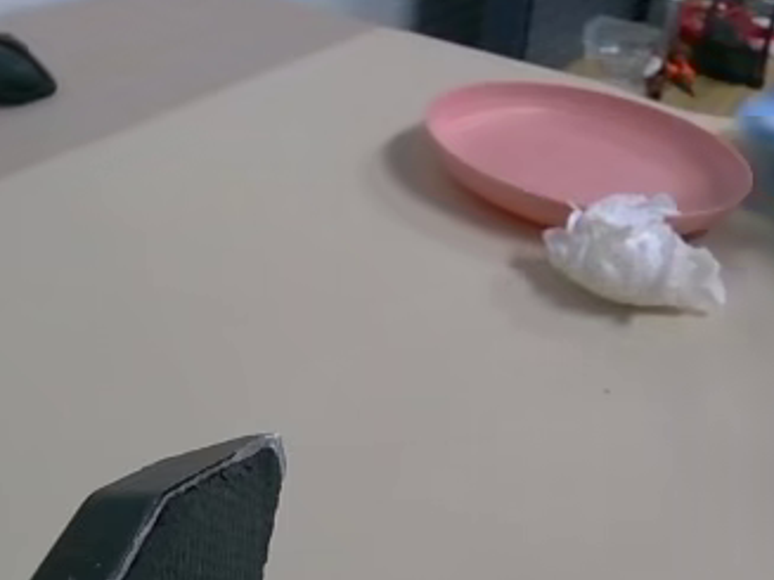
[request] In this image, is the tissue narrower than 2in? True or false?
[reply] False.
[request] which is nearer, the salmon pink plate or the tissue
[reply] tissue
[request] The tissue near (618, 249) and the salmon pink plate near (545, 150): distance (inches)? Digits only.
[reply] 6.9
